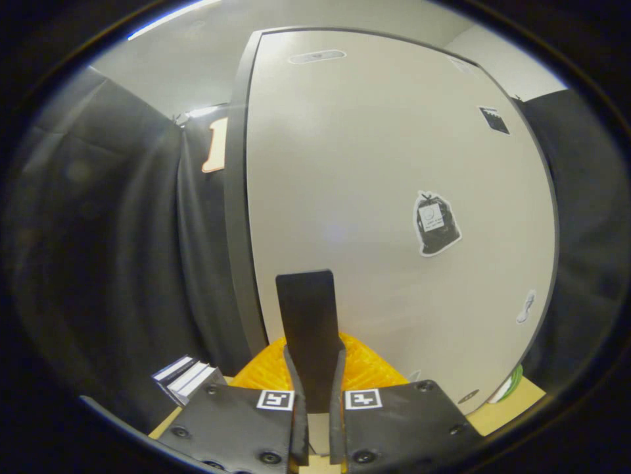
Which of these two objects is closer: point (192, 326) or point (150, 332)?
point (150, 332)

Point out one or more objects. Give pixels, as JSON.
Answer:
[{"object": "dark flat strip", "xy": [307, 316]}, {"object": "orange-yellow ribbed shoe", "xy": [366, 369]}]

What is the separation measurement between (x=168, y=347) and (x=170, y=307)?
168mm

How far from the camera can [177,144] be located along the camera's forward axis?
27.10 inches

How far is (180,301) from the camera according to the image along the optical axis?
2.071 ft

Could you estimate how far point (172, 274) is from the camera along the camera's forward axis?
632mm

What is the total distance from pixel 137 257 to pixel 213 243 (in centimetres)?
27.9

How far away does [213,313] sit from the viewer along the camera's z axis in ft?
2.123

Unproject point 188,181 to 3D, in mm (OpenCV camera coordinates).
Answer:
(-482, -246, 692)

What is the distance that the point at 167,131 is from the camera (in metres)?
0.627

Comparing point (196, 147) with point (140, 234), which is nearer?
point (140, 234)

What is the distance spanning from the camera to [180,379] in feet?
0.984

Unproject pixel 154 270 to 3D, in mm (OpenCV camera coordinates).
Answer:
(-542, 123, 569)

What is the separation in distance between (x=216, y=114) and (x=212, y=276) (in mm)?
785

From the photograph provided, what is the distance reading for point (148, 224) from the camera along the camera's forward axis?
1.866 feet

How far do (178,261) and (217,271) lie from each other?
16.9 centimetres

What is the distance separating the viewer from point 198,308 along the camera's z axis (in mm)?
649
